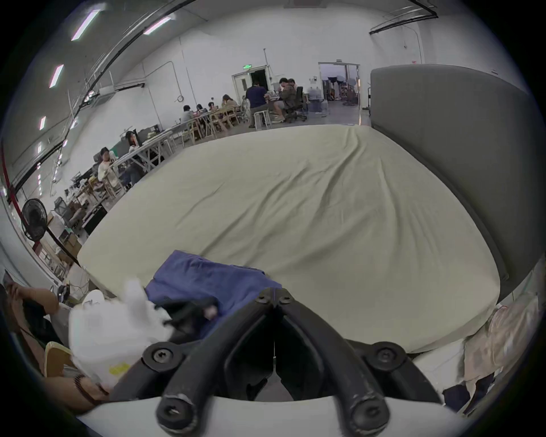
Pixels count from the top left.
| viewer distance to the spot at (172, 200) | 635 mm |
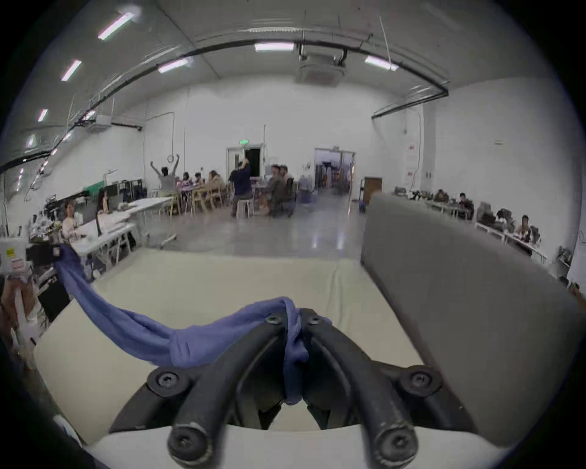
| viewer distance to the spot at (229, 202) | 5785 mm |
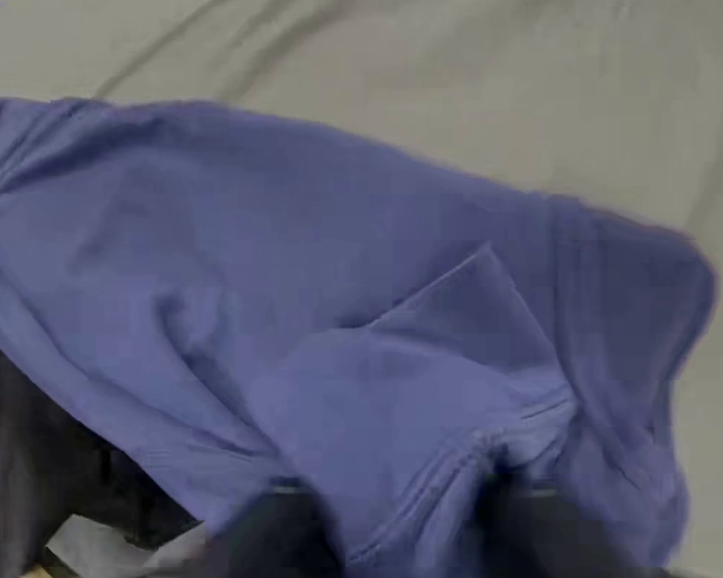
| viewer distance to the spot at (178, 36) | 260 mm |
